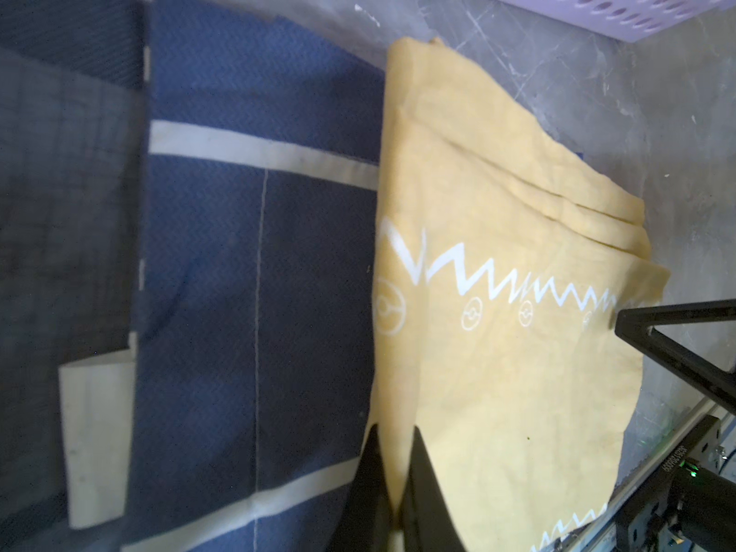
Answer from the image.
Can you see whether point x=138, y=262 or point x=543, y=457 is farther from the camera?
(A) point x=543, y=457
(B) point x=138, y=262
(A) point x=543, y=457
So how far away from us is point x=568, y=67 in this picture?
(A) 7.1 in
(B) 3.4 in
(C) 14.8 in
(A) 7.1 in
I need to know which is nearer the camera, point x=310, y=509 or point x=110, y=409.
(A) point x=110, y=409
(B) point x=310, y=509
(A) point x=110, y=409
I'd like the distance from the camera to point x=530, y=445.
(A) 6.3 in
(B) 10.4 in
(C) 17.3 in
(A) 6.3 in
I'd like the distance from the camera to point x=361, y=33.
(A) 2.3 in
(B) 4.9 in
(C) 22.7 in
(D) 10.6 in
(B) 4.9 in
